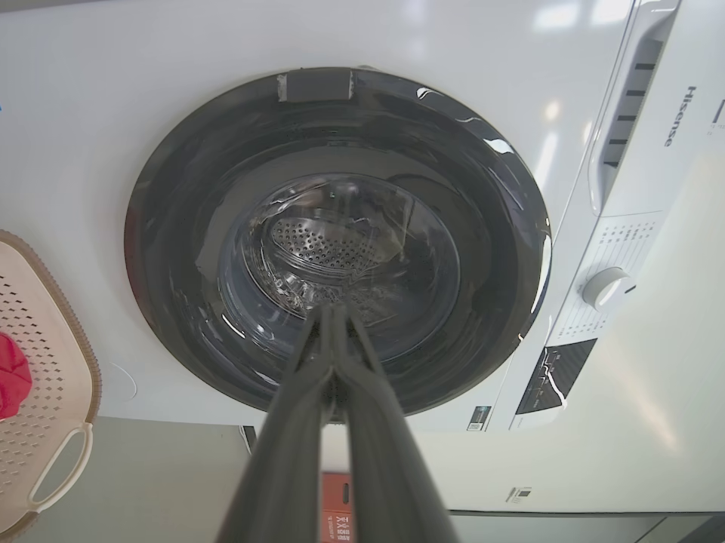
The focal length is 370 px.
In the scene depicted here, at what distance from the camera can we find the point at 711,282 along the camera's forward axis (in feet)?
1.93

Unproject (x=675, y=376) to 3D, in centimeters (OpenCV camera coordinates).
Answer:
(61.6, 20.8, 74.7)

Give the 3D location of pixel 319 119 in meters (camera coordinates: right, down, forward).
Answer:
(-0.040, -0.142, 0.334)

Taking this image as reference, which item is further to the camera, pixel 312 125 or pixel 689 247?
pixel 689 247

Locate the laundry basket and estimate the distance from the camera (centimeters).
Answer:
(44, 338), 45.2 centimeters

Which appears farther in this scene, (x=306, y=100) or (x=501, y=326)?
(x=501, y=326)

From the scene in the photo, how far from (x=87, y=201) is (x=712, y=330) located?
0.98 meters

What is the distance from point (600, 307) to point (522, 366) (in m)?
0.14

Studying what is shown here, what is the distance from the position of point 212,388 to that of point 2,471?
0.28 metres

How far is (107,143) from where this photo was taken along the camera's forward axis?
361 millimetres

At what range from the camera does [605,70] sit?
1.131ft

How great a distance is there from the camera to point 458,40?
0.32 metres

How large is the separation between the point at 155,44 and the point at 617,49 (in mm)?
424

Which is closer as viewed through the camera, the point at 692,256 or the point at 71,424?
the point at 71,424

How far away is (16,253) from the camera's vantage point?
371mm

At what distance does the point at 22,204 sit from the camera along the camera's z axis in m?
0.40

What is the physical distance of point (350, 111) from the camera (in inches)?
12.94

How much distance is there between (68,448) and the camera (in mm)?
446
